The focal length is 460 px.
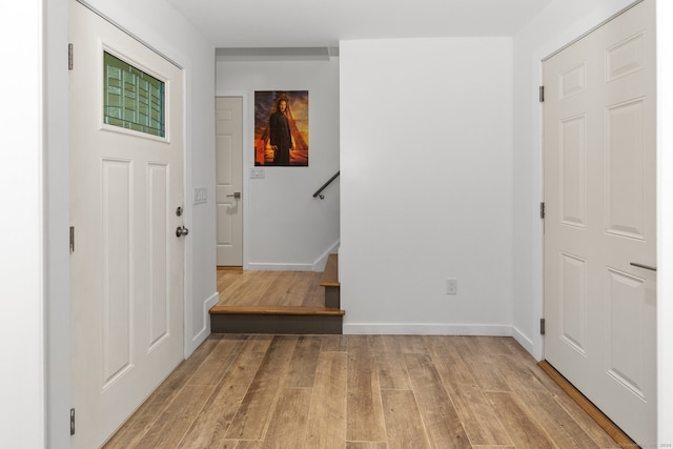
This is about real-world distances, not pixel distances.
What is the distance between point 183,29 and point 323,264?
3.06 metres

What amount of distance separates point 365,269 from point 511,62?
1958 millimetres

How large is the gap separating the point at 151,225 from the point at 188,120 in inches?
34.9

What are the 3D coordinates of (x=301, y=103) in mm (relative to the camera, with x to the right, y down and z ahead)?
(-409, -1405, 5297)

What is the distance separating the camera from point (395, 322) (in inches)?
144

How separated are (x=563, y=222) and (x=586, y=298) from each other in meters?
0.49

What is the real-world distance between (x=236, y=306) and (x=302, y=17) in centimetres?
226

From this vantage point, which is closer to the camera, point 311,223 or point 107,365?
point 107,365

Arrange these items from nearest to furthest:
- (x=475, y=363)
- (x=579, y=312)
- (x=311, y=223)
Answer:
(x=579, y=312) < (x=475, y=363) < (x=311, y=223)

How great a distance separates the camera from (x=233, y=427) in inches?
87.0

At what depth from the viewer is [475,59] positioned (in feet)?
11.6

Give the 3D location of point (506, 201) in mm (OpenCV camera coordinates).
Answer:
(1326, -181, 3561)

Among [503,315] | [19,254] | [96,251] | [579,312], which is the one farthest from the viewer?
[503,315]

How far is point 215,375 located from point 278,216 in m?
2.77

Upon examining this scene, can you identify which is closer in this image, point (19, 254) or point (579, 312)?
point (19, 254)

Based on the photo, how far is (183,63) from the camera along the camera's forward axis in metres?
3.00

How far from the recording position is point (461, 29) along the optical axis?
11.0 feet

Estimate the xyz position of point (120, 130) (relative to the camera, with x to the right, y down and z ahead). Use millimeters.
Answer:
(-1036, -449, 2188)

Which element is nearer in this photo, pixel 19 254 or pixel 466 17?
pixel 19 254

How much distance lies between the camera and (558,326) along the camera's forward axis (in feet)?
9.12

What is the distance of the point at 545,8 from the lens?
289cm

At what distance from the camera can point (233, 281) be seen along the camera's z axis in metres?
4.81

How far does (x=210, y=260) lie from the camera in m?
3.61
